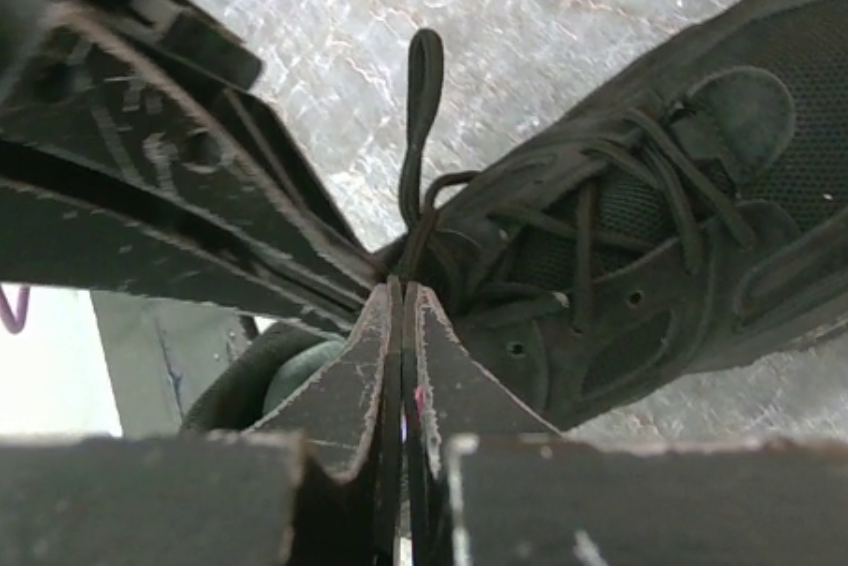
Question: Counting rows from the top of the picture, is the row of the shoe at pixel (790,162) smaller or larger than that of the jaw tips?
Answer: smaller

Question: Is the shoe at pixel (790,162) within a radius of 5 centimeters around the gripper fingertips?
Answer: no

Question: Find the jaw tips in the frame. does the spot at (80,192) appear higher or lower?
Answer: higher

